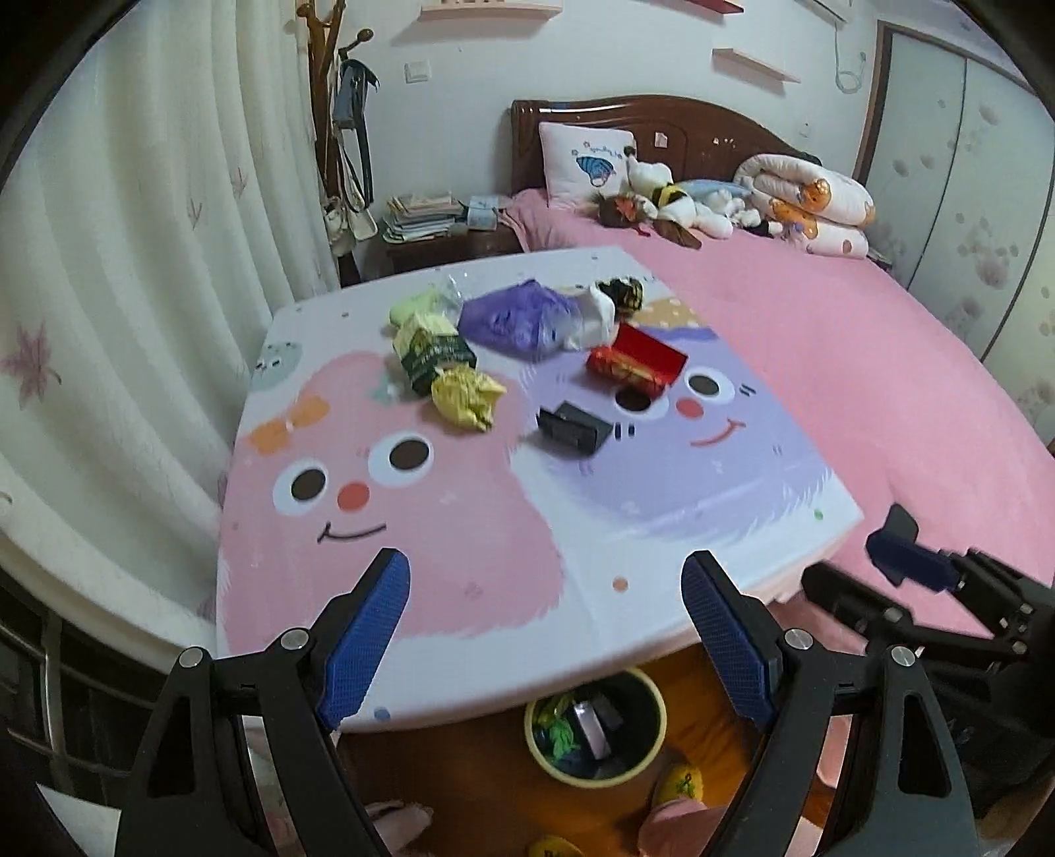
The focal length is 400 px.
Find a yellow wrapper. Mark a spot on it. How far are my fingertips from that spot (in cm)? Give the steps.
Where the fingertips would meet: at (536, 546), depth: about 13.1 cm
Yellow wrapper: at (467, 397), depth: about 41.5 cm
Forward = object depth - fingertip depth = 41.5 - 13.1 = 28.4 cm
Right of the fingertips: about -7.3 cm
Down from the fingertips: about -8.1 cm
Distance = sqrt(forward^2 + right^2 + down^2) = sqrt(28.4^2 + (-7.3)^2 + (-8.1)^2) = 30.4 cm
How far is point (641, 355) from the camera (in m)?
0.47
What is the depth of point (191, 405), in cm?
39.5
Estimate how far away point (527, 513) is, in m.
0.37
